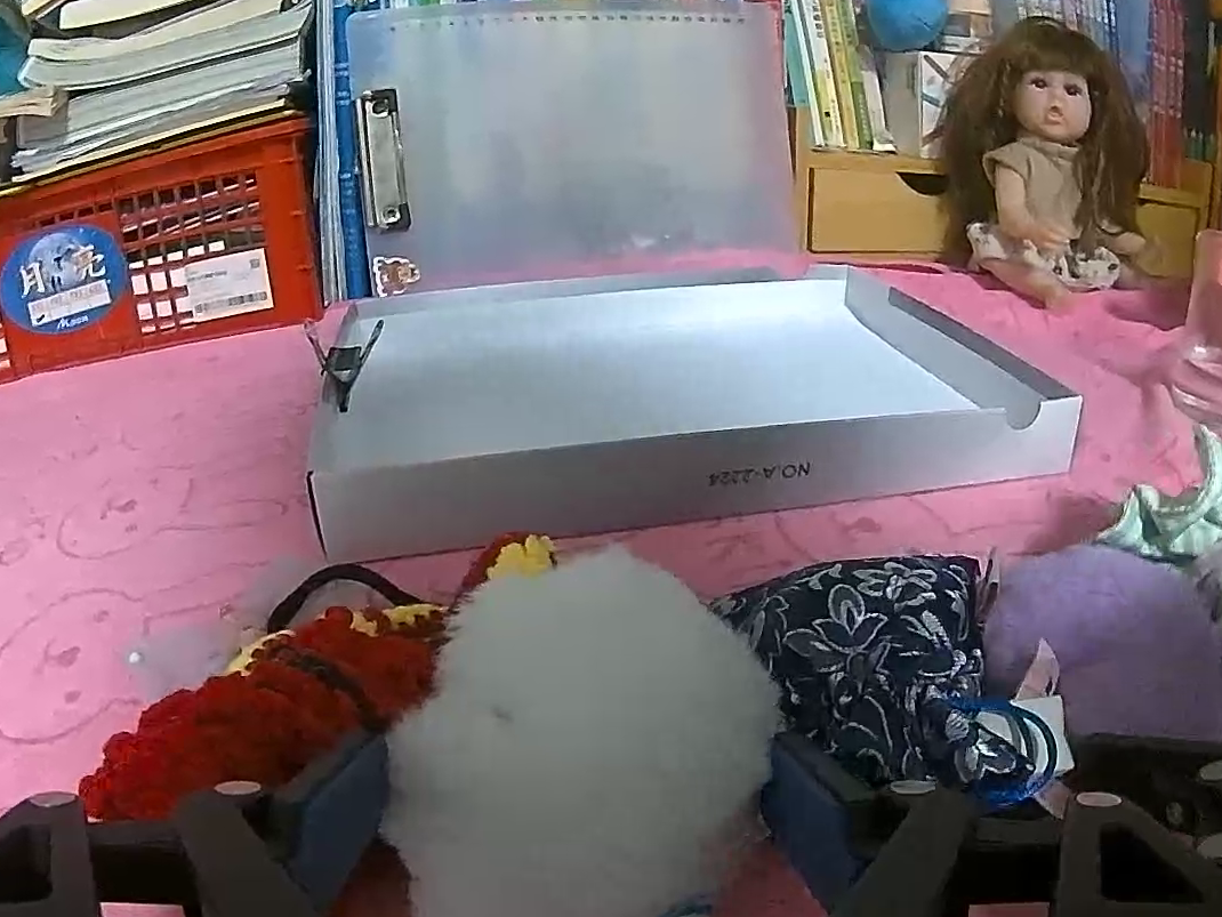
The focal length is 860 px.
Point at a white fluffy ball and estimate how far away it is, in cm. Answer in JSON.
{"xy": [587, 735], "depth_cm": 13.5}
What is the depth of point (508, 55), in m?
0.532
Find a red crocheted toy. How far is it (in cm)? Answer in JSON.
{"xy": [267, 713], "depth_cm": 15.4}
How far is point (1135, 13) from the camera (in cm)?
61.0
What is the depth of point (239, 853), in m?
0.081
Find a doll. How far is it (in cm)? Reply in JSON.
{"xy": [1055, 165], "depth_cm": 56.1}
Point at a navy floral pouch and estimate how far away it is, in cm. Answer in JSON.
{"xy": [873, 656], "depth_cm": 18.5}
